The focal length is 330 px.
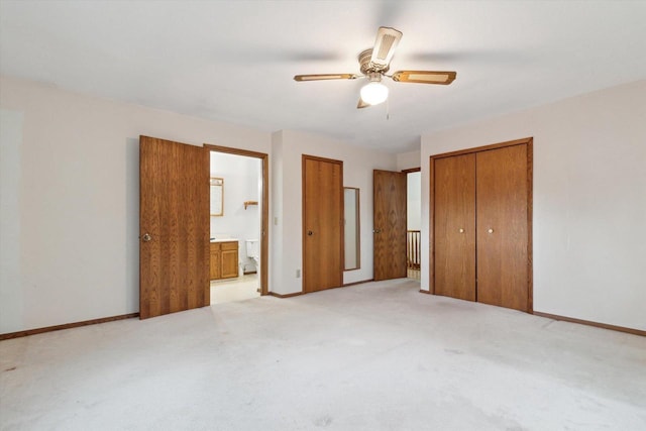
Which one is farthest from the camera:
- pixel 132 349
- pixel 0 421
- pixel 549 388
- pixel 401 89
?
pixel 401 89

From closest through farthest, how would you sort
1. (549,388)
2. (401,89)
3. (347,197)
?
(549,388) → (401,89) → (347,197)

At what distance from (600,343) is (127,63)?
475 centimetres

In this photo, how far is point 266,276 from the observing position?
481 centimetres

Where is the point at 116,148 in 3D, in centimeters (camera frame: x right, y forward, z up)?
(-228, 360, 73)

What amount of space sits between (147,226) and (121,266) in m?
0.53

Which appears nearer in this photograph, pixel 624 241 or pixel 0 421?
pixel 0 421

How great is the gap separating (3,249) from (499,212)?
5303 millimetres

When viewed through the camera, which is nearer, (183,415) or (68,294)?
(183,415)

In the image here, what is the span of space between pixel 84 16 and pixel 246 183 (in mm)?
4760

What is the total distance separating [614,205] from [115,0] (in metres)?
4.51

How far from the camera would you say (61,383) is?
2180 mm

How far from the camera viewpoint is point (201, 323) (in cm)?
346

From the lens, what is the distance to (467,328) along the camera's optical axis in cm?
329

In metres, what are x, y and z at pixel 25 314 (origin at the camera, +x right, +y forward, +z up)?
(-2.78, 3.05, -0.93)

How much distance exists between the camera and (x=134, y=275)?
3.70m

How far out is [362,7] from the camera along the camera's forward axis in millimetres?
2016

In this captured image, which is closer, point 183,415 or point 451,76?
point 183,415

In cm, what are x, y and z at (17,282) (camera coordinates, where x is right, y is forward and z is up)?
(-283, 302, -62)

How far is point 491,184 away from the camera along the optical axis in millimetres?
4246

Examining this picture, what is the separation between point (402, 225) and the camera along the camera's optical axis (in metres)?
6.29

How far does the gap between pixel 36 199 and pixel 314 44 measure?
2.98 metres

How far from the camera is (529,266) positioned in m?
3.85
